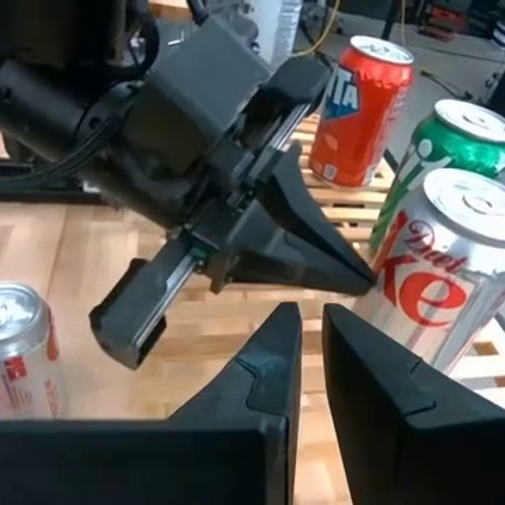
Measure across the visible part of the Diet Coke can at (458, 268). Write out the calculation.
True span ≈ 6.0 cm
Opposite edges: (392, 224), (504, 300)
Span in pixels = √((504 - 392)² + (300 - 224)²) = 135 px
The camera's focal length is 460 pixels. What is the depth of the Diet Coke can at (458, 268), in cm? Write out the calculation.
Distance from the camera = focal length × true span / span in pixels = 460 × 6.0 / 135 = 20.4 cm
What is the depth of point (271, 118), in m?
0.241
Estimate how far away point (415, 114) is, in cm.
327.7
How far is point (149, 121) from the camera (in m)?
0.182
